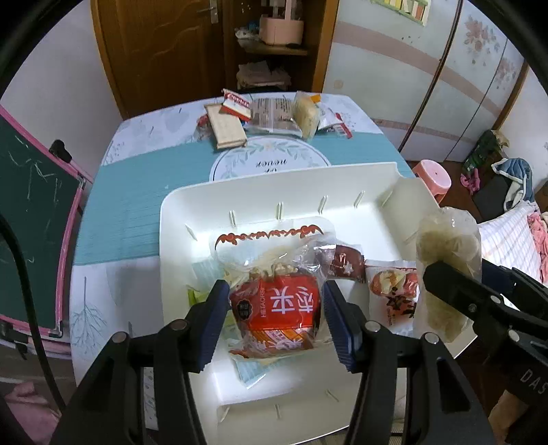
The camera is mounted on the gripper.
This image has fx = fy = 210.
measured depth of the surface at (119, 232) = 260 mm.
depth to the surface at (386, 282) = 202 mm.
estimated 3D distance, the white plastic bin at (192, 212) to the red crinkly snack bag at (274, 308) = 169 mm.
farther-by the white plastic bin at (192, 212) vs the red crinkly snack bag at (274, 308) = 132 mm.
shallower of the surface at (126, 330) and the surface at (136, 183) = The surface at (126, 330).
camera-to-surface at (178, 288) distance = 178 mm.
